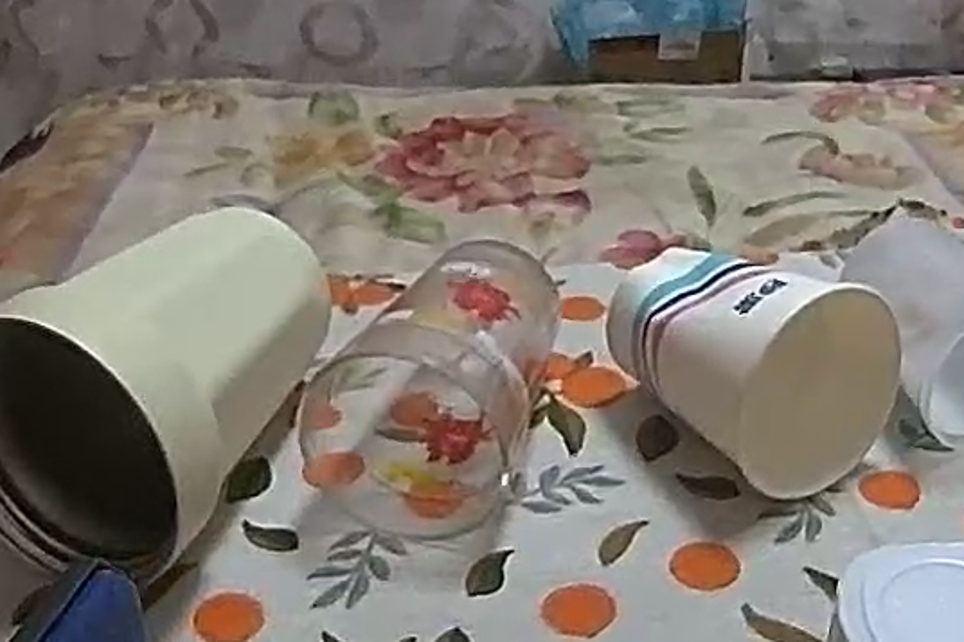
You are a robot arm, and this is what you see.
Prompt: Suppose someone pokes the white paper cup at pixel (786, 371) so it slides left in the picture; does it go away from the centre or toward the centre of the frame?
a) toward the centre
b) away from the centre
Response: a

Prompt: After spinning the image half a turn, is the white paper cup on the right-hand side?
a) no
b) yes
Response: a

